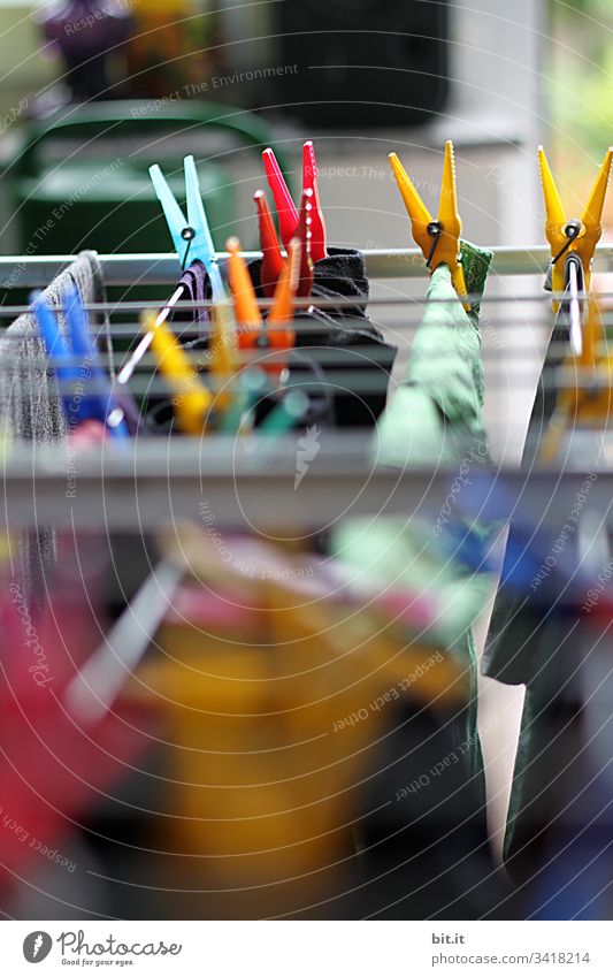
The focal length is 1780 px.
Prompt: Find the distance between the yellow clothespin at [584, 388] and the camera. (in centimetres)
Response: It's 72.0 centimetres away.

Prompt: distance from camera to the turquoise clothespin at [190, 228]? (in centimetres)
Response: It's about 83.3 centimetres away.

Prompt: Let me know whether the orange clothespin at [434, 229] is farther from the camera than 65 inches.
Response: No

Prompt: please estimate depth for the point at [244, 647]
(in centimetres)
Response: Estimated at 72.7 centimetres.

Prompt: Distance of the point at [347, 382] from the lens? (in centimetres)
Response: The camera is 78.8 centimetres from the point at [347, 382].

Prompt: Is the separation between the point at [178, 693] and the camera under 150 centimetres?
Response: Yes

